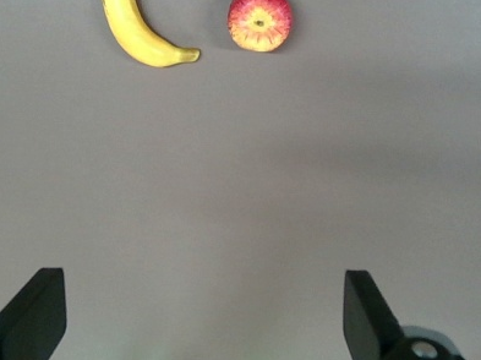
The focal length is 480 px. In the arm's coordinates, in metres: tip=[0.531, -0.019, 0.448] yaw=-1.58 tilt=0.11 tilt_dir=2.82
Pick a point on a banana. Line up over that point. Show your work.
Banana: pixel (136, 37)
Going straight down, the gripper lands at: (237, 96)
Offset right in the image ≈ -0.117 m
Offset up in the image ≈ 0.079 m
Image right, in the arm's axes = (cos(yaw), sin(yaw)) = (cos(-1.58), sin(-1.58)) = (-0.009, -1.000)
Image up, in the arm's axes = (-sin(yaw), cos(yaw)) = (1.000, -0.009)
Move = offset right × image right + offset up × image up = -0.117 × (-0.009, -1.000) + 0.079 × (1.000, -0.009) = (0.080, 0.116) m
Goal = tip + move = (0.531, -0.019) + (0.080, 0.116) = (0.611, 0.097) m
Length of the move = √(0.080² + 0.116²) = 0.141 m
Lined up before moving (within 0.02 m)? 0.141 ≥ 0.02, so no
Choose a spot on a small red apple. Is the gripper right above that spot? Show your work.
Small red apple: pixel (261, 12)
Going straight down, the gripper lands at: (237, 96)
Offset right in the image ≈ 0.030 m
Offset up in the image ≈ 0.103 m
Image right, in the arm's axes = (cos(yaw), sin(yaw)) = (cos(-1.58), sin(-1.58)) = (-0.009, -1.000)
Image up, in the arm's axes = (-sin(yaw), cos(yaw)) = (1.000, -0.009)
Move = offset right × image right + offset up × image up = 0.030 × (-0.009, -1.000) + 0.103 × (1.000, -0.009) = (0.103, -0.031) m
Goal = tip + move = (0.531, -0.019) + (0.103, -0.031) = (0.634, -0.050) m
Length of the move = √(0.103² + (-0.031)²) = 0.108 m
Lined up (within 0.02 m)? 0.108 ≥ 0.02, so no
